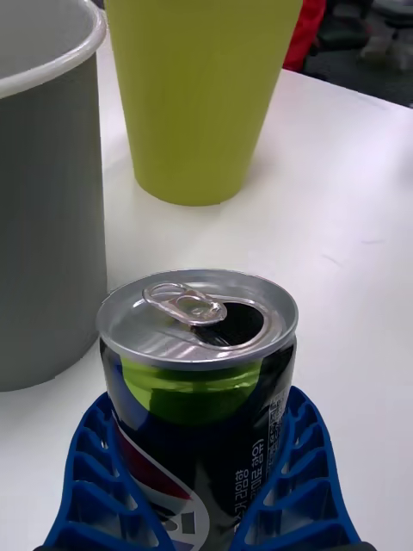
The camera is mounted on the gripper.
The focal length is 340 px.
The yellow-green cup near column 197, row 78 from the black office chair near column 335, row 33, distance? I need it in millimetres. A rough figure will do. 2103
